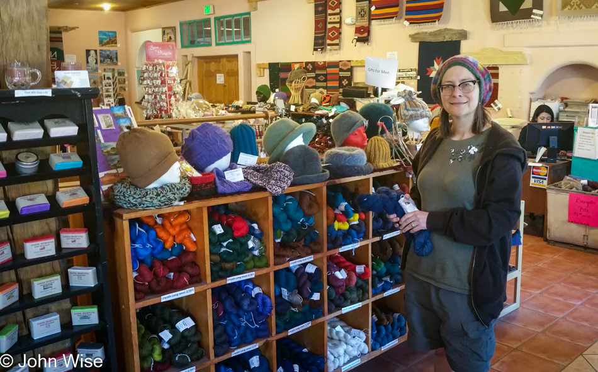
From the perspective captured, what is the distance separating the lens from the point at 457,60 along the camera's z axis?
190 cm

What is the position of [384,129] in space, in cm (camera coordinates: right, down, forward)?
(50, -33, 306)

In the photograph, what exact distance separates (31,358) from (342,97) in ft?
13.9

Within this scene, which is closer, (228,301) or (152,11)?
(228,301)

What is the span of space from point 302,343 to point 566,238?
3.38 metres

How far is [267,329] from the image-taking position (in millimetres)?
2504

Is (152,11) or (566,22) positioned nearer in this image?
(566,22)

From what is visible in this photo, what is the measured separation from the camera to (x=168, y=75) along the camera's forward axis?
6426 millimetres

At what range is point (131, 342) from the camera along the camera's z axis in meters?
2.10

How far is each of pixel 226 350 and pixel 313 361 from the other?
0.53 metres

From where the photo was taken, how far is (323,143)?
4141 mm

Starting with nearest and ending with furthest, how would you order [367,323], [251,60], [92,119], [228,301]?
[92,119] → [228,301] → [367,323] → [251,60]

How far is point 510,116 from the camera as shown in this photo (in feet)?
21.0

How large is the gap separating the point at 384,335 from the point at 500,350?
2.41 feet

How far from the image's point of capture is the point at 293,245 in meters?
2.61

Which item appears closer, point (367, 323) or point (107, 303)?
point (107, 303)

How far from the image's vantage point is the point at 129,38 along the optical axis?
505 inches

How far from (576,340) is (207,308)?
237 centimetres

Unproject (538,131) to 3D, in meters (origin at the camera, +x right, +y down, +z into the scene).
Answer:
(2.54, -0.58, 5.61)

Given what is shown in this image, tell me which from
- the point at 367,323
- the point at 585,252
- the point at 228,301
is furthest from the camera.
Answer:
the point at 585,252

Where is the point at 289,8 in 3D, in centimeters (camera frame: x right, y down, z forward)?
(-17, -301, 897)

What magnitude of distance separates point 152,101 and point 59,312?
15.0 ft

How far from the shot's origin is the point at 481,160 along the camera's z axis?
1.87 m
